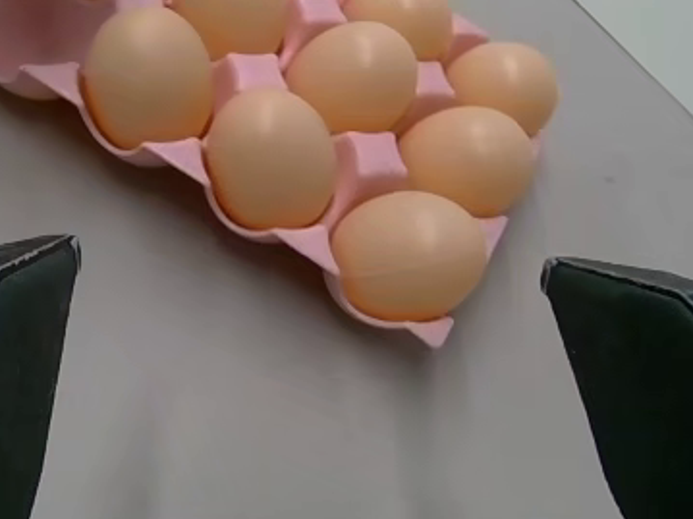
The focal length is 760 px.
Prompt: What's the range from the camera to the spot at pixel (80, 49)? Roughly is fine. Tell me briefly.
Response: The depth is 0.24 m.

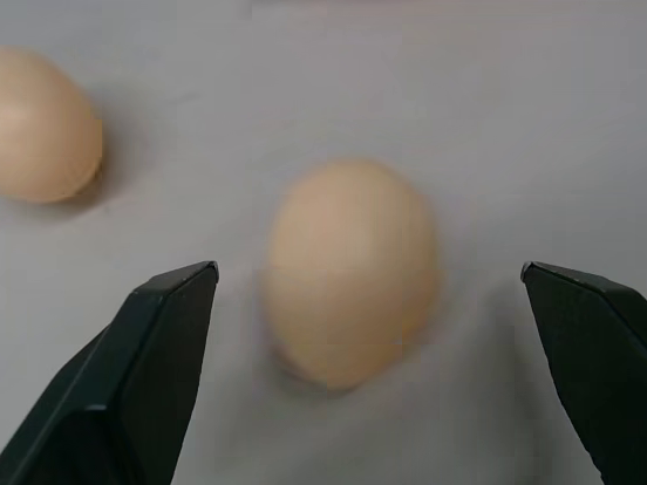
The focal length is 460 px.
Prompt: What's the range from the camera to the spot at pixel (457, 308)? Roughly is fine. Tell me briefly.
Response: The depth is 0.10 m.

